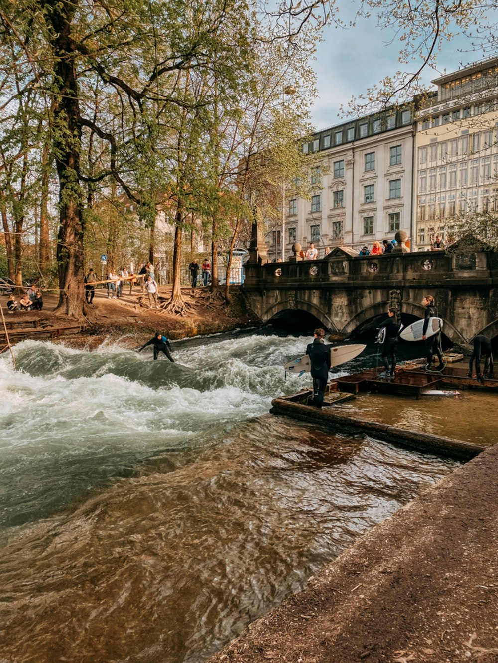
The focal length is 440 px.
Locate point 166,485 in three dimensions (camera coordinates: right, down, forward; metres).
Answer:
(-1.23, 2.29, 6.60)

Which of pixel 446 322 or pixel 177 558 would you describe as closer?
pixel 177 558

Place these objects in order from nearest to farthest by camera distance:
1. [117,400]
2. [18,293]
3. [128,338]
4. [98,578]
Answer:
[98,578]
[117,400]
[128,338]
[18,293]

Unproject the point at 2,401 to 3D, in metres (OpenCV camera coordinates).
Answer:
(-6.60, 1.87, 11.87)

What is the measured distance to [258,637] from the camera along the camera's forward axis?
103 inches

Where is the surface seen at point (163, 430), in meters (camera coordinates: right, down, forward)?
(-1.85, 2.14, 9.52)

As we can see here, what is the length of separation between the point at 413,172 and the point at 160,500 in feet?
152

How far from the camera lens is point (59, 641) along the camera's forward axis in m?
3.65

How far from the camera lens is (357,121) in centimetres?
4869

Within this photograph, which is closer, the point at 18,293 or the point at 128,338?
the point at 128,338

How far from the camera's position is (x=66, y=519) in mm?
5684

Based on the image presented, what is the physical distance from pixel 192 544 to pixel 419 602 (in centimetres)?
286

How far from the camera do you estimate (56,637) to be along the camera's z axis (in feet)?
12.1

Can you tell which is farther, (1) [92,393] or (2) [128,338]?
(2) [128,338]

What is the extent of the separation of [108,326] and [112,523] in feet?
53.0

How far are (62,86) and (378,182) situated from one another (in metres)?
37.2

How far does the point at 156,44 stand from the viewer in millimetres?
14617

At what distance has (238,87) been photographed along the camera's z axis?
16.3m

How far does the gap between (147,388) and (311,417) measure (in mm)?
5959

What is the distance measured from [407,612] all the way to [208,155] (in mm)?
17747

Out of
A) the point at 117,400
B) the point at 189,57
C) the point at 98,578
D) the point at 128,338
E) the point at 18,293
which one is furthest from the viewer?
the point at 18,293

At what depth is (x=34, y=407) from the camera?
11.3m

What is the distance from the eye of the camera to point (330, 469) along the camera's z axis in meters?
7.04
